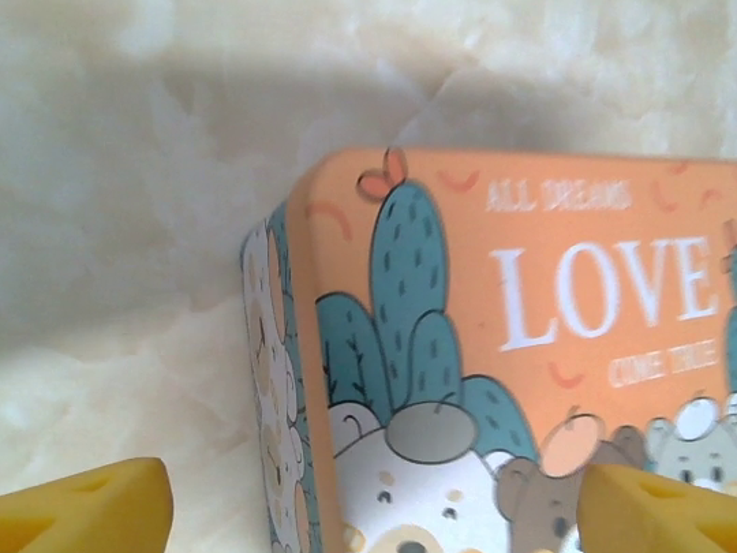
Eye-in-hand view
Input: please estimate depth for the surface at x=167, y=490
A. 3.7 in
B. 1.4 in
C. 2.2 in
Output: A
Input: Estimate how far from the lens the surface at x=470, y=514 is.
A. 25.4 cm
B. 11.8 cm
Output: B
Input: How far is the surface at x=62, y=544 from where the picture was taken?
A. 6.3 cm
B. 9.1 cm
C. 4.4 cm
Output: A
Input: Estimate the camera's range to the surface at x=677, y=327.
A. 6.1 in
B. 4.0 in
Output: A
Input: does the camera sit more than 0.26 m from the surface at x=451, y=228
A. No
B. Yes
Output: A
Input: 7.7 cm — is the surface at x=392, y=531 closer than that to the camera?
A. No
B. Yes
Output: A
